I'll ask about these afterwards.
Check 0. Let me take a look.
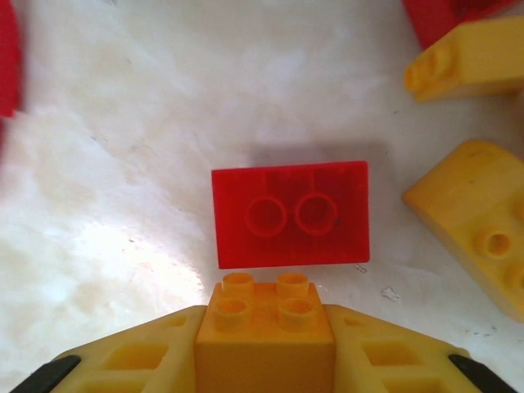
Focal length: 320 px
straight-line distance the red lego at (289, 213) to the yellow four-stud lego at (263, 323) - 3.6 centimeters
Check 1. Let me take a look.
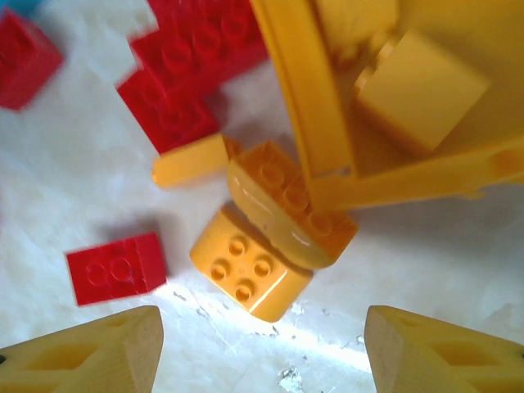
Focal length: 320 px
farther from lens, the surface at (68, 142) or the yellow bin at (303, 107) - the surface at (68, 142)
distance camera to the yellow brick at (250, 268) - 16.1 centimeters
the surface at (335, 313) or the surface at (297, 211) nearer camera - the surface at (297, 211)
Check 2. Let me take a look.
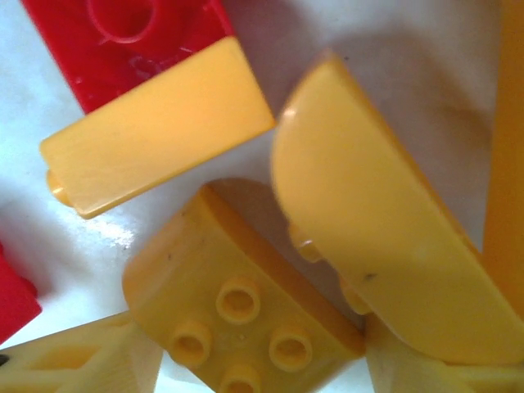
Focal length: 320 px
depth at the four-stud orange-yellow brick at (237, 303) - 7.0 centimeters
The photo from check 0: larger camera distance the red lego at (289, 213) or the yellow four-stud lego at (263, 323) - the red lego
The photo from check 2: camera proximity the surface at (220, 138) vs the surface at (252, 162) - the surface at (220, 138)
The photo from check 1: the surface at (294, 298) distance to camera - 16.8 centimeters
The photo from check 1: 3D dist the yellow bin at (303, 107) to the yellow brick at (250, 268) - 8.1 centimeters
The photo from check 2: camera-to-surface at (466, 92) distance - 7.6 centimeters
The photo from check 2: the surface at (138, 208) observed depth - 8.8 centimeters
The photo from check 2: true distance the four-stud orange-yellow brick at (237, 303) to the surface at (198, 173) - 3.5 centimeters
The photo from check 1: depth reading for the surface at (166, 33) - 14.6 centimeters
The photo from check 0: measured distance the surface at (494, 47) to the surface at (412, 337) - 7.7 centimeters
